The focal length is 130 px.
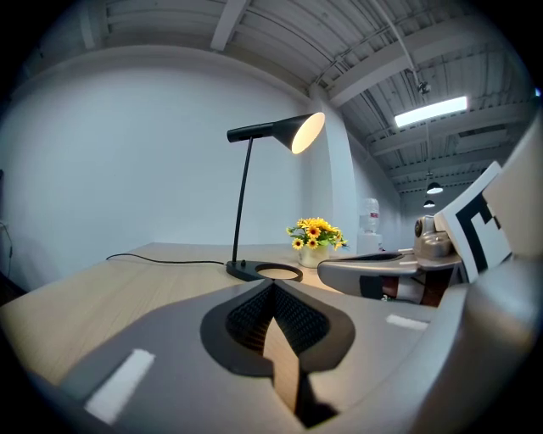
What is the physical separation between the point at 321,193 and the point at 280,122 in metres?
1.019

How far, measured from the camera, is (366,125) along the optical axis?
2.250 meters

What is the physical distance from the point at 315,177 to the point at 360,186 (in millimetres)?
1618

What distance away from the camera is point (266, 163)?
1.061m

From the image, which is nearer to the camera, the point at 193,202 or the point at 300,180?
the point at 193,202

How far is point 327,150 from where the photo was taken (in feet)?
4.001

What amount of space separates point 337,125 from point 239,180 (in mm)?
1590

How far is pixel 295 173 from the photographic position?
1.235m

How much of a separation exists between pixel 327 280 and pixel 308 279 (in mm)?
203

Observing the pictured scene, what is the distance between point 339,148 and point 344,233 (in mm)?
1016

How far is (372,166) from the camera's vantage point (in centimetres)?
286.4

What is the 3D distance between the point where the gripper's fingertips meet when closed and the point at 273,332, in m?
0.093

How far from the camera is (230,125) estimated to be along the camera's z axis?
91.7 cm

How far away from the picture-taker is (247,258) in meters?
0.505

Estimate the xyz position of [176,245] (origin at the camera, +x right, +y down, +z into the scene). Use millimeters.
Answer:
(-531, 163, 608)

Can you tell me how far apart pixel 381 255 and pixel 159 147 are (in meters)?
1.160

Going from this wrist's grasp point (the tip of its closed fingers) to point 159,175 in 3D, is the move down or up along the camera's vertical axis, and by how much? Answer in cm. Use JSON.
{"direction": "up", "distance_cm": 31.4}

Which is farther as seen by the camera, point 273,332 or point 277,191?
point 277,191

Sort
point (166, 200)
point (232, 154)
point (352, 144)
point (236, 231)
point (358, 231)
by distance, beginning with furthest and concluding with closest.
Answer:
point (352, 144) > point (358, 231) > point (232, 154) > point (166, 200) > point (236, 231)

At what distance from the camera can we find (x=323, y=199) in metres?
1.202

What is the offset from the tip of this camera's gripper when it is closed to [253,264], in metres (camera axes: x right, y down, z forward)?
(-0.060, 0.087, 0.241)

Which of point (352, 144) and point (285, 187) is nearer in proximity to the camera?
point (285, 187)

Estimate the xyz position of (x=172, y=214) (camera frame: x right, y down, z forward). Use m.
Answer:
(-0.615, -0.008, 0.682)

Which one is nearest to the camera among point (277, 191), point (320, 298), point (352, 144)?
point (320, 298)

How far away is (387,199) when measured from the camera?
341.8cm

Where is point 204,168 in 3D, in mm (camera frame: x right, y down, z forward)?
(-468, -333, 798)

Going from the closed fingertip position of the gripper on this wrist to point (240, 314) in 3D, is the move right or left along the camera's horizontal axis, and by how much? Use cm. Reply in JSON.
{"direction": "left", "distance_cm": 2.5}
